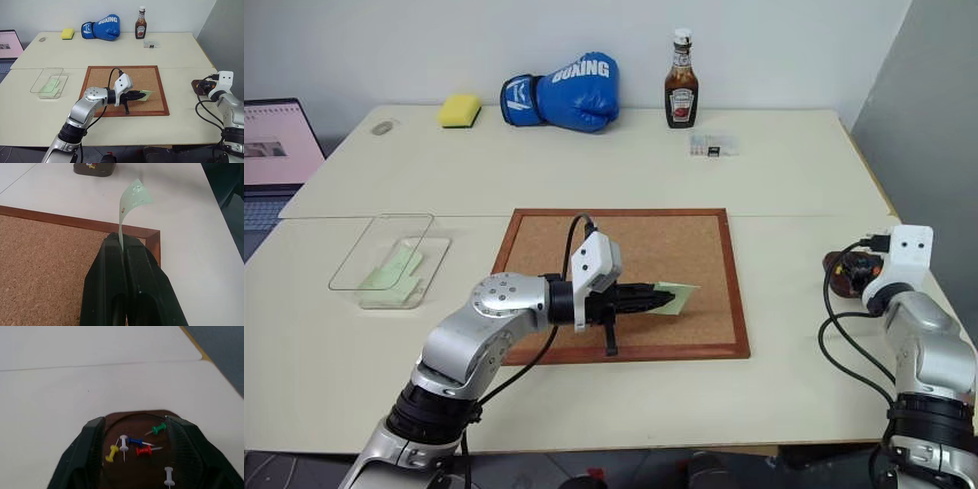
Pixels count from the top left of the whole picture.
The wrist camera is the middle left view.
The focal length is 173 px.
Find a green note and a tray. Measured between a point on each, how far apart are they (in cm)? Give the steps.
Green note: at (135, 200), depth ≈ 9.7 cm
Tray: at (96, 168), depth ≈ 37.0 cm
Difference across the image ≈ 11.4 cm
Depth difference = 37.0 − 9.7 = 27.3 cm
Distance = √(difference across the image² + depth difference²) = √(11.4² + 27.3²) = 29.6 cm
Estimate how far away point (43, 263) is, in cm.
19.1
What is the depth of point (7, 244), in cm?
21.0
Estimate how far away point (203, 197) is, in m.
0.324
